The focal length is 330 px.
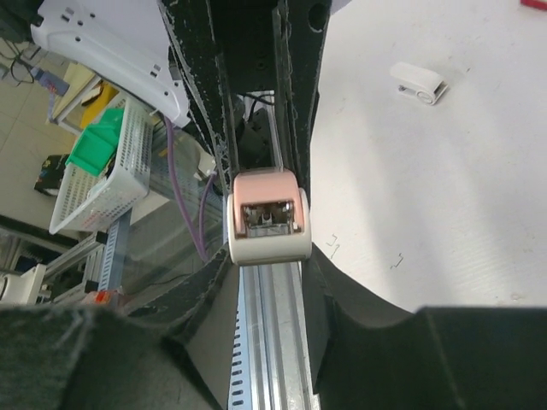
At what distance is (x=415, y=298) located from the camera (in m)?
0.325

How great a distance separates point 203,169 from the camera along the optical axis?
0.684m

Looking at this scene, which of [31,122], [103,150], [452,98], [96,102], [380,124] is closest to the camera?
[452,98]

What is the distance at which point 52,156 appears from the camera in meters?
2.520

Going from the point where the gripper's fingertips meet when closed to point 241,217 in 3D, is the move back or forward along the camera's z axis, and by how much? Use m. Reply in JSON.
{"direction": "back", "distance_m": 0.039}

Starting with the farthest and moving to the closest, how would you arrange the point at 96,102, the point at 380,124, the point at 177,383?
the point at 96,102
the point at 380,124
the point at 177,383

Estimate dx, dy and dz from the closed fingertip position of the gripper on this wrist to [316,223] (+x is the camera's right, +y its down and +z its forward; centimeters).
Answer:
(5.6, 0.3, 28.6)

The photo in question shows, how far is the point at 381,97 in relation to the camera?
0.456 m

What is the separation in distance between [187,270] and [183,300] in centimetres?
53.6

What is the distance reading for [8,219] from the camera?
2.232m

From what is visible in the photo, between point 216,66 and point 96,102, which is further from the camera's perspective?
point 96,102

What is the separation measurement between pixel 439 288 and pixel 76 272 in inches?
32.42

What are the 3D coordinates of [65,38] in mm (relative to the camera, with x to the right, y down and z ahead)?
(-233, -189, 366)

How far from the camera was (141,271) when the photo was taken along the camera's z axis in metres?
0.686

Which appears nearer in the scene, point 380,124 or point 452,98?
point 452,98

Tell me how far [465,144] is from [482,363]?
38.7cm

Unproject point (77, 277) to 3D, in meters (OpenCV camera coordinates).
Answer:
(-0.481, 0.170, 0.803)

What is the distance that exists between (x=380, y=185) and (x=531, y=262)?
167mm

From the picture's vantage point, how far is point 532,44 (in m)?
0.360

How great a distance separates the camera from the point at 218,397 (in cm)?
7.6

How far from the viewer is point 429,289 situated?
12.65 inches

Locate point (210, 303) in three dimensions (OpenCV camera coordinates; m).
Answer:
(-0.016, 0.024, 0.082)

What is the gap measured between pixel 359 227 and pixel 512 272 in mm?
155

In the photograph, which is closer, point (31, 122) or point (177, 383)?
point (177, 383)

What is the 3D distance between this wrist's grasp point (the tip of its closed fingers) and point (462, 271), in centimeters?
24.4

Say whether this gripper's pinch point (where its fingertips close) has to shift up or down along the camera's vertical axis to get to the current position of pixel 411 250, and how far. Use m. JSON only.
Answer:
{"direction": "down", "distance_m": 0.028}

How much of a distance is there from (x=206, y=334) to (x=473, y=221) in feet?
1.094
